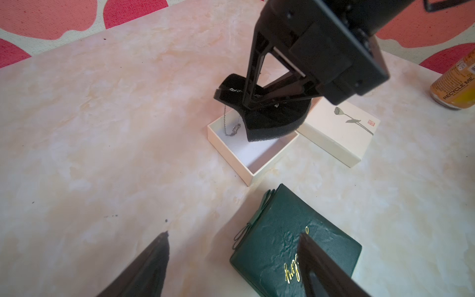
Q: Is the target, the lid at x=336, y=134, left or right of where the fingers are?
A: Right.
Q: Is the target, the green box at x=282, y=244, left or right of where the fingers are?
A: Right.
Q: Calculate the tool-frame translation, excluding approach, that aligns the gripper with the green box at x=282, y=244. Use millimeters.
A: Right by 41 mm, down by 49 mm.
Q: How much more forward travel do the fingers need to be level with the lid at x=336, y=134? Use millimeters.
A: About 148 mm.
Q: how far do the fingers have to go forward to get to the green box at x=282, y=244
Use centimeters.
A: About 2.9 cm.
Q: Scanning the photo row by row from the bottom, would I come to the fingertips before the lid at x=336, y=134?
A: Yes.
